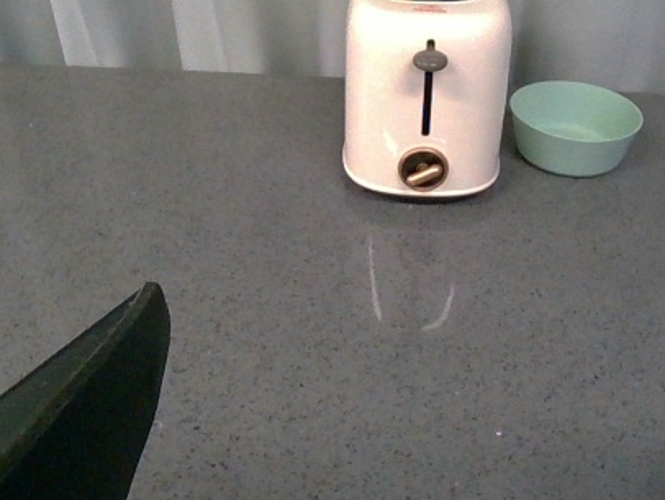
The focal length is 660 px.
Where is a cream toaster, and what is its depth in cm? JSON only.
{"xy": [428, 58], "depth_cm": 45.3}
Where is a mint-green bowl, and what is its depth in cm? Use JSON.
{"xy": [597, 123], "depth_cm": 65.2}
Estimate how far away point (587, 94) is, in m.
0.661
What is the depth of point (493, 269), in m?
0.486
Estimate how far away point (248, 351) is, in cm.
41.4
